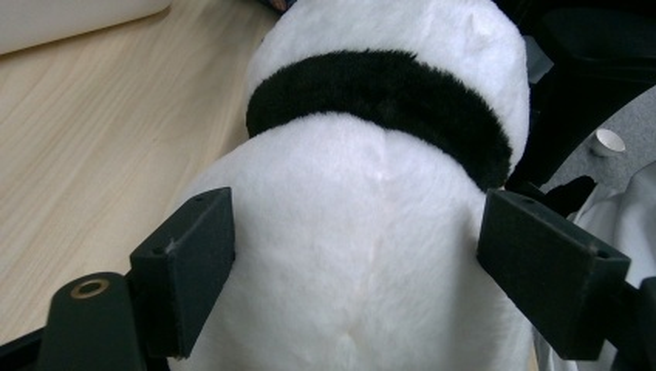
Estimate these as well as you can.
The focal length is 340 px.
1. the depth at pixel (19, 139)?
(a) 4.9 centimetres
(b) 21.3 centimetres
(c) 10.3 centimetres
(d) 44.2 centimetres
(b)
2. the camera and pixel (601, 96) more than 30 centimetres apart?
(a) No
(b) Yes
(b)
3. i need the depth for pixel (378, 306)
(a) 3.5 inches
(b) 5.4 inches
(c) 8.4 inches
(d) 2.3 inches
(a)
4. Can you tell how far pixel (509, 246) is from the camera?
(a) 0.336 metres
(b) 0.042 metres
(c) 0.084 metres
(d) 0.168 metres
(c)
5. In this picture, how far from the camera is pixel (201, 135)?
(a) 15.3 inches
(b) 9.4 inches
(b)
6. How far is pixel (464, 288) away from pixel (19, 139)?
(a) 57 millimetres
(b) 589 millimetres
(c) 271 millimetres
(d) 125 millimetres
(c)
